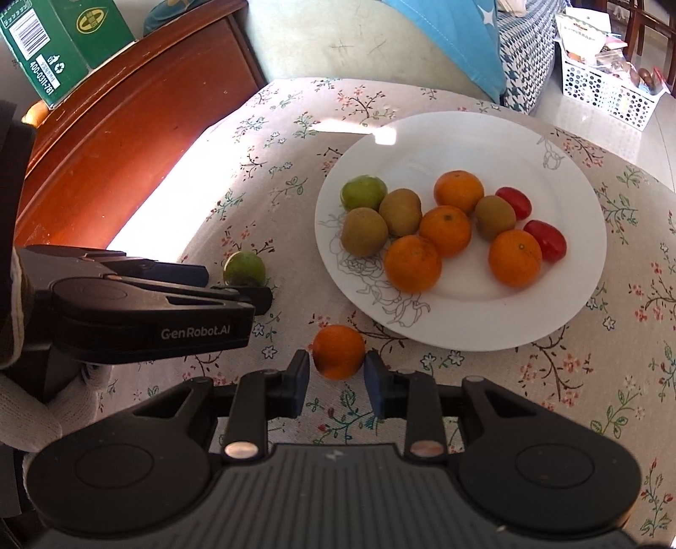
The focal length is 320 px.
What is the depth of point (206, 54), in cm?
29.7
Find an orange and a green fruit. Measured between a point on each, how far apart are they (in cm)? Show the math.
Orange: at (515, 254), depth ≈ 14.6 cm
Green fruit: at (364, 191), depth ≈ 19.1 cm
Gap across the image ≈ 8.7 cm
Depth gap = 19.1 − 14.6 = 4.5 cm
Straight-line distance = √(gap across the image² + depth gap²) = √(8.7² + 4.5²) = 9.8 cm
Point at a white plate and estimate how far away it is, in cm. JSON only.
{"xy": [468, 311], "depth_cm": 15.9}
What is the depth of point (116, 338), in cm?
8.2
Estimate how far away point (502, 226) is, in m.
0.162
